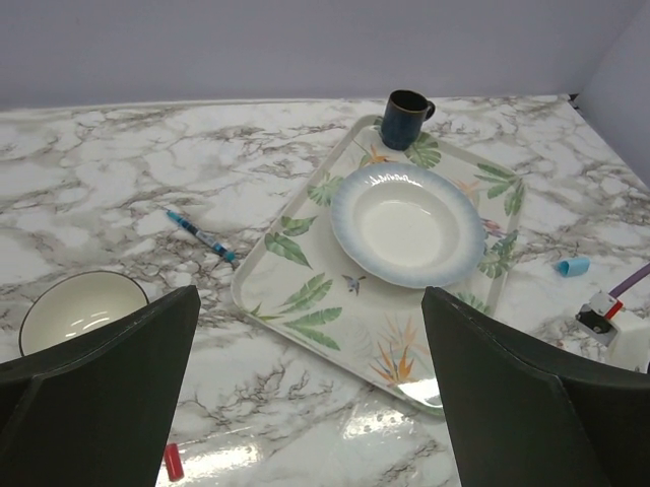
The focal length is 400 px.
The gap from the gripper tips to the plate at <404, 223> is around 43 centimetres.
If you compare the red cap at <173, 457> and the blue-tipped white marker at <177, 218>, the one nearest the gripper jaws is the red cap.
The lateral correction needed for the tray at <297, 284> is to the left.
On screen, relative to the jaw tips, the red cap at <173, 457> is lower.
